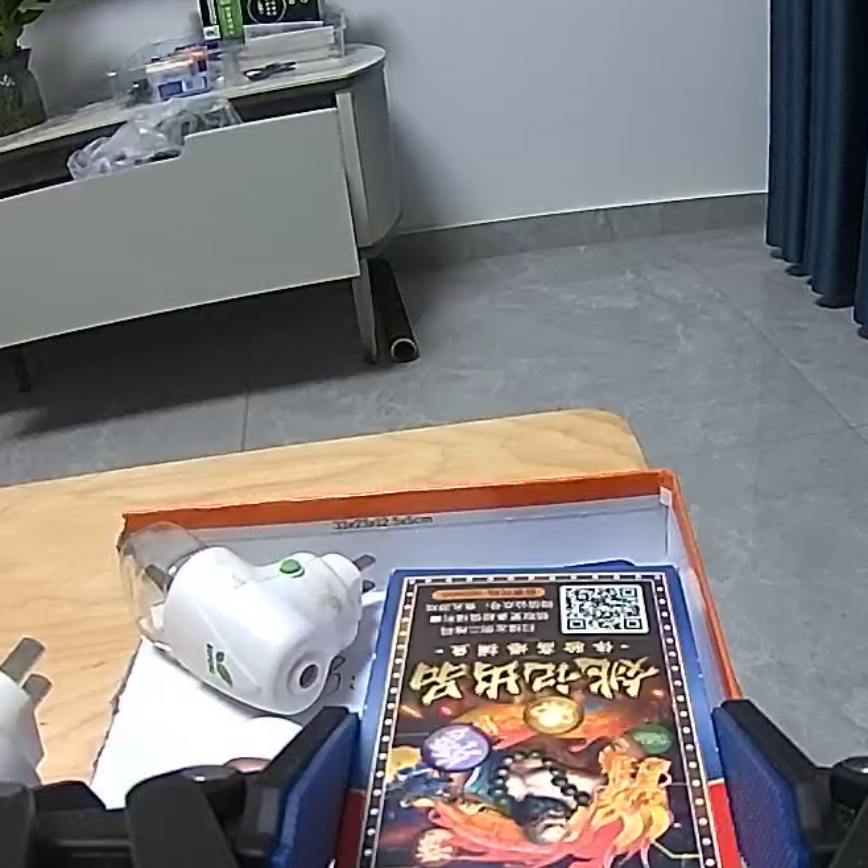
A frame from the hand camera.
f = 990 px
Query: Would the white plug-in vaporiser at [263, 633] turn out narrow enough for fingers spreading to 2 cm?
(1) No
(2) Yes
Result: (1) No
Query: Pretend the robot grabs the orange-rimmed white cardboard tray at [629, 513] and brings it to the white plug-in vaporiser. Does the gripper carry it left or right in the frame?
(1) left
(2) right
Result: (1) left
